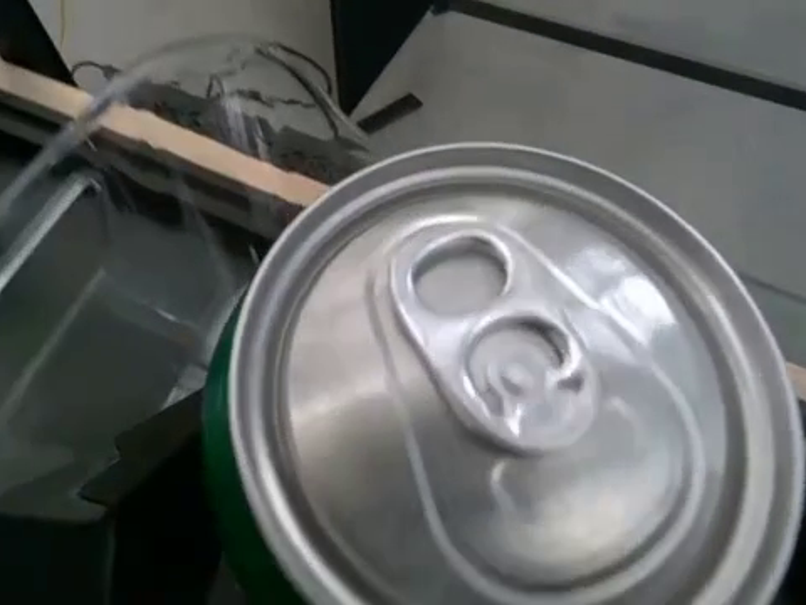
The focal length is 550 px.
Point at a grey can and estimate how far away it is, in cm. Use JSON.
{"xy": [518, 437], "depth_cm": 5.8}
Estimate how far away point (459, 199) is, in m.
0.07
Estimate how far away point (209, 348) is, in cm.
22.0
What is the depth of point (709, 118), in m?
1.36
